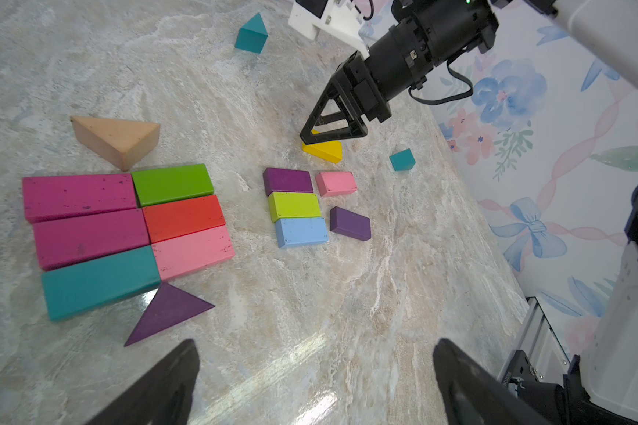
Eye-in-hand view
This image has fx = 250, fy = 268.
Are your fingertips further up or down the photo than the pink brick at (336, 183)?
Down
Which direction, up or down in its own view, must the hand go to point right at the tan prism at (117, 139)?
Up
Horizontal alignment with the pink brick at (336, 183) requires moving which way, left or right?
Right
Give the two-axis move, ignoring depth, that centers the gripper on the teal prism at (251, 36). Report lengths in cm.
Left by 8.9 cm, then up by 13.3 cm
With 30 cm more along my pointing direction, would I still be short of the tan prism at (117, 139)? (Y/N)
N
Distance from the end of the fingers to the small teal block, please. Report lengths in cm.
41.9 cm
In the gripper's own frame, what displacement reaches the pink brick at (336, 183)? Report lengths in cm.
Right by 2.6 cm, then down by 3.5 cm, then forward by 25.3 cm
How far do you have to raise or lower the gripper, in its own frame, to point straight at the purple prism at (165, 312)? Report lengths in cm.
Down by 5.0 cm
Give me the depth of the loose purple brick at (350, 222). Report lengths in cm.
32.4 cm
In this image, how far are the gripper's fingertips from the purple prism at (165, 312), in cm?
13.1 cm
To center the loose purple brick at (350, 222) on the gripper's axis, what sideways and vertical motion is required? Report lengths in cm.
Right by 4.2 cm, then down by 7.4 cm
